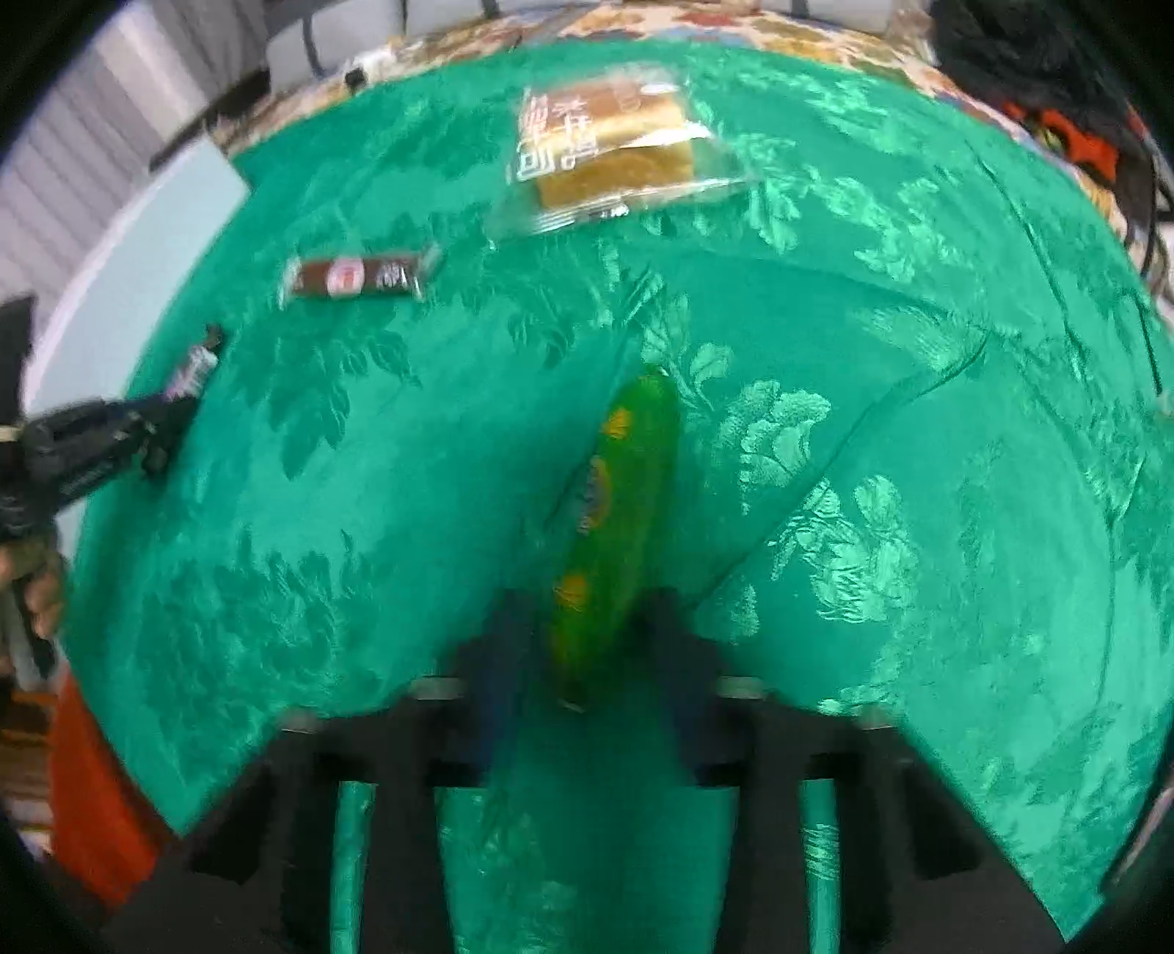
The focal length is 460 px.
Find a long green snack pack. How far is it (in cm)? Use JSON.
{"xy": [624, 470], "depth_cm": 11.8}
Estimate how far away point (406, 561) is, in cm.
14.4
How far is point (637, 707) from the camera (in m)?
0.12
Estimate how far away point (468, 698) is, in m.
0.08
